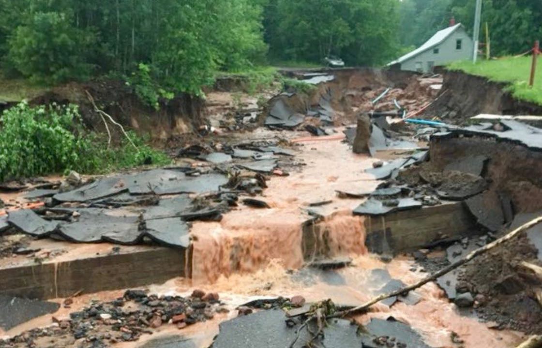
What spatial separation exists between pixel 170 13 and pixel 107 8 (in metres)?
1.80

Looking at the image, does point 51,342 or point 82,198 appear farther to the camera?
point 82,198

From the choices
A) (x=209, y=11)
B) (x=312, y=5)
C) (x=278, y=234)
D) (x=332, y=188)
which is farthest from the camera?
(x=312, y=5)

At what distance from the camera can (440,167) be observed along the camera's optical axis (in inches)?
502

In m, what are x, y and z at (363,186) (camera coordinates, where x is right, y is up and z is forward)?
(2.02, -0.28, 12.64)

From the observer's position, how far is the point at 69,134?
13.8m

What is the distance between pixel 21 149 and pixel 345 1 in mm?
32062

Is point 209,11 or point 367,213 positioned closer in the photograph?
point 367,213

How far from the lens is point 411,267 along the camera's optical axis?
10383 mm

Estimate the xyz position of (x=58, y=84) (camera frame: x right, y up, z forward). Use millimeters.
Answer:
(-5936, 2492, 16141)

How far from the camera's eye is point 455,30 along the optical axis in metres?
41.3

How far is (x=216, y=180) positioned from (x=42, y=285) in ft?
17.2

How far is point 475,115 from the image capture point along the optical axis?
21.5 meters

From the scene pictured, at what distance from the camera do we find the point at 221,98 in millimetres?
25281

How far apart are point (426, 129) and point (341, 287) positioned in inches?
526

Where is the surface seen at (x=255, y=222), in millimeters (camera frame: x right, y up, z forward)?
(-273, -864, 10375)

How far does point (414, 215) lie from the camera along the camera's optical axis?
1092 cm

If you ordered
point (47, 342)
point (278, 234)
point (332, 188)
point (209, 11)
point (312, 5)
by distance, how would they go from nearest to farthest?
1. point (47, 342)
2. point (278, 234)
3. point (332, 188)
4. point (209, 11)
5. point (312, 5)

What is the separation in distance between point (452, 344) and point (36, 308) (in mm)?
5837

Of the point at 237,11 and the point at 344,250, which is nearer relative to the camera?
the point at 344,250

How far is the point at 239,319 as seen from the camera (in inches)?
305

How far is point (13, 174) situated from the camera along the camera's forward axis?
42.7ft

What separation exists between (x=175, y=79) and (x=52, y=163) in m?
5.44
